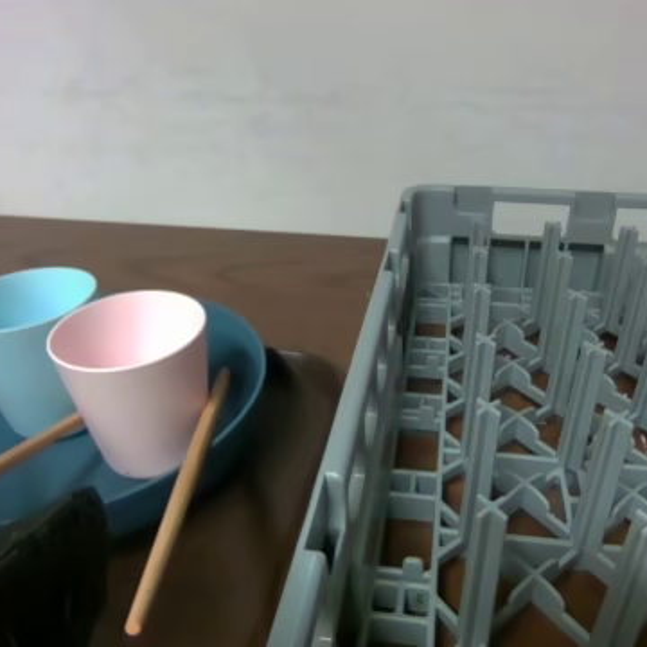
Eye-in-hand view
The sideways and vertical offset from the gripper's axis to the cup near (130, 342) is 0.144 m left and 0.076 m down.
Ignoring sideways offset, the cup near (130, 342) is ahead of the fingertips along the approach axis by 0.220 m.
